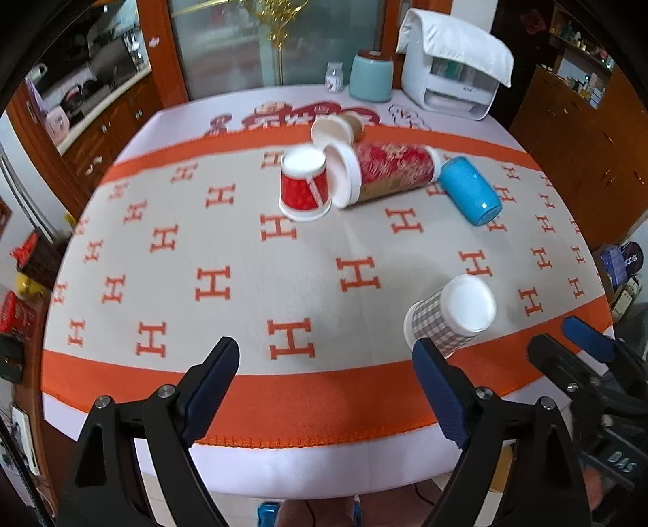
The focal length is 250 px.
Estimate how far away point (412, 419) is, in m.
0.21
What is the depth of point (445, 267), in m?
0.29
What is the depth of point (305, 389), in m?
0.23
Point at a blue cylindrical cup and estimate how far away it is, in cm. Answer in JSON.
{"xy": [466, 187], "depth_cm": 30.7}
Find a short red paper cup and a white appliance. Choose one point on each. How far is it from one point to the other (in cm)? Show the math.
Short red paper cup: at (304, 200), depth ≈ 29.4 cm
White appliance: at (455, 79), depth ≈ 43.0 cm
Offset in the image plane ≈ 56.0 cm
Depth offset = 43.0 - 29.4 = 13.6 cm
Straight-line distance = sqrt(offset in the image plane^2 + depth offset^2) = sqrt(56.0^2 + 13.6^2) = 57.6 cm
